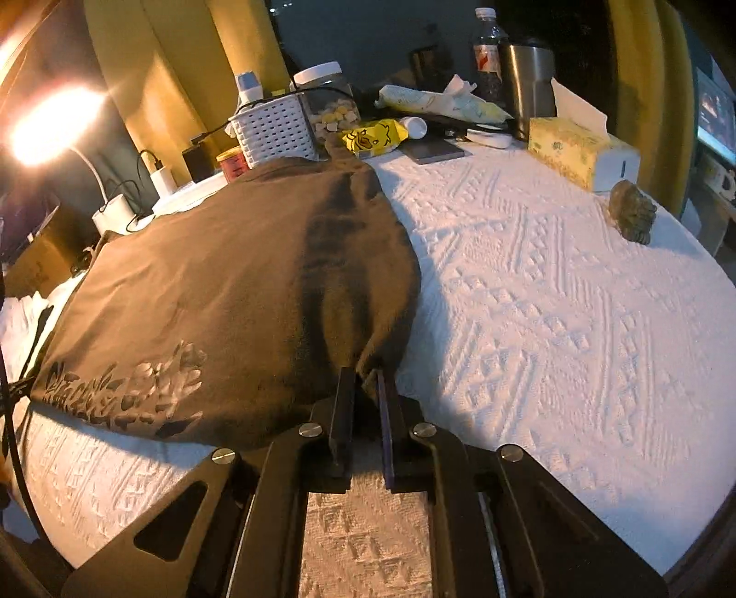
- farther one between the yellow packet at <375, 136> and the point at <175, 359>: yellow packet at <375, 136>
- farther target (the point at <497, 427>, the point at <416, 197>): point at <416, 197>
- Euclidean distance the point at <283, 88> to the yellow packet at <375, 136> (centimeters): 18
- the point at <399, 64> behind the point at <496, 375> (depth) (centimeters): 41
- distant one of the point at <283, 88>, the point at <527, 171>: point at <283, 88>
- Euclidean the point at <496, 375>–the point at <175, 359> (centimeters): 18
